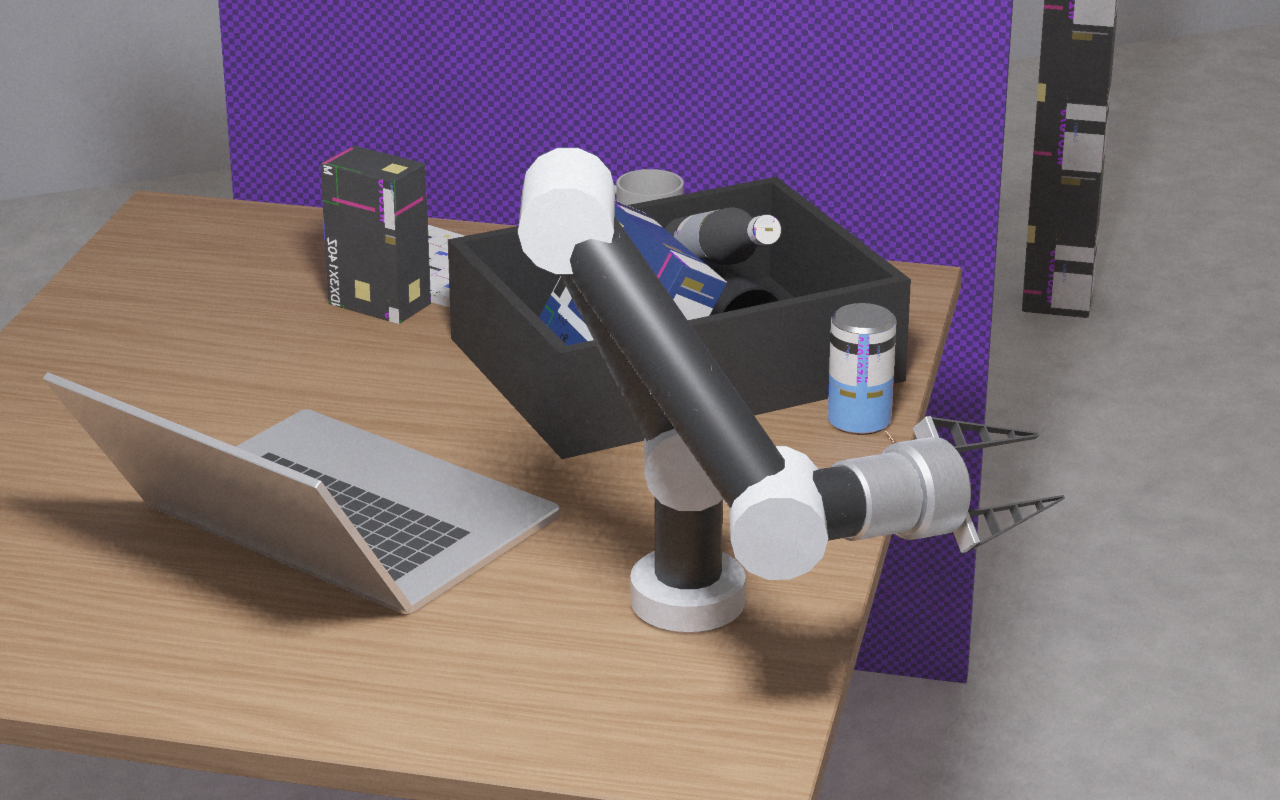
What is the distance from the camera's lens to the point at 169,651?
2.45m

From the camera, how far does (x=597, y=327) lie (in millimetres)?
2361

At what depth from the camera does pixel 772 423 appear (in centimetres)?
283.1

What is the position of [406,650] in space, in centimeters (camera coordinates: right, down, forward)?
(-20.9, 22.4, 245.3)

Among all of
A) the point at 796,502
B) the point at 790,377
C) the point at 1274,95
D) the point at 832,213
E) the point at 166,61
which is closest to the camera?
the point at 796,502

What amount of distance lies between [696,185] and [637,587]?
1.18 meters

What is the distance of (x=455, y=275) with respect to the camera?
9.670ft

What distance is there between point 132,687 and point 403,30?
1379mm

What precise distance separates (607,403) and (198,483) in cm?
44.8

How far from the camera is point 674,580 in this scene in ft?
8.13

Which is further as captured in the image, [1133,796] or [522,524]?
[1133,796]

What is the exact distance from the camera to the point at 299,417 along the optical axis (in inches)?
110.92

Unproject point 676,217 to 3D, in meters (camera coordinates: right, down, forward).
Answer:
(0.041, -0.203, 3.048)

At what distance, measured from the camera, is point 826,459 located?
2.76 m

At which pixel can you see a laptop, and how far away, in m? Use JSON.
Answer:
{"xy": [294, 513], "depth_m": 2.434}

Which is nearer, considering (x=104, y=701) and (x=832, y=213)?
(x=104, y=701)

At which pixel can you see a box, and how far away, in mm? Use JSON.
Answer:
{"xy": [376, 233], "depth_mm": 2997}

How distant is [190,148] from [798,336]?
2.82 m

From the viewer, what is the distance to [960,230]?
11.540ft
